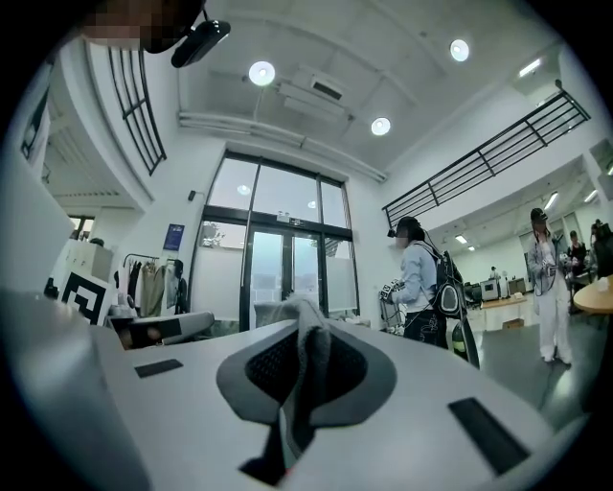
the point at 312,188 rearward offset from the point at 262,197	0.76 metres
straight-line distance the point at 228,209 to the point at 297,189	1.83 metres
the point at 280,279 observed depth	2.83 metres
distance camera to the point at 386,268	3.77 metres
the point at 204,180 depth	2.39 metres
spatial distance the point at 312,188 to the point at 386,268	3.04 metres
